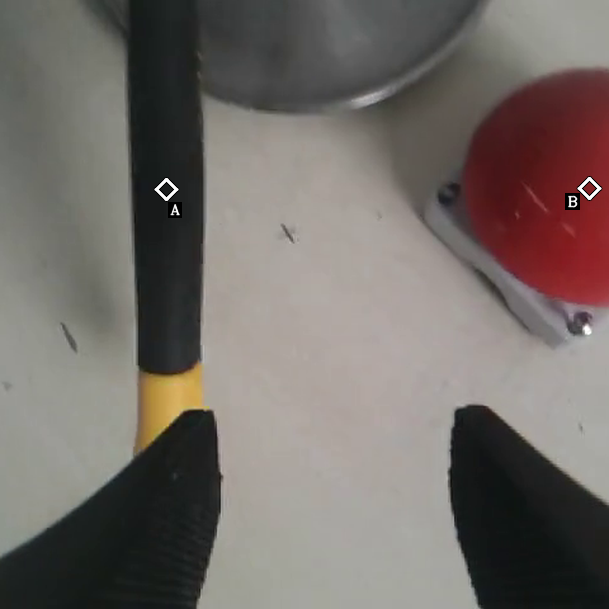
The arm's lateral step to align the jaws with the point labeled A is 4.8 cm left.
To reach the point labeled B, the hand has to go right.
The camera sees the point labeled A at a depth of 18.2 cm.
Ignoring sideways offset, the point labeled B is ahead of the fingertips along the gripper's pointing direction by 10.7 cm.
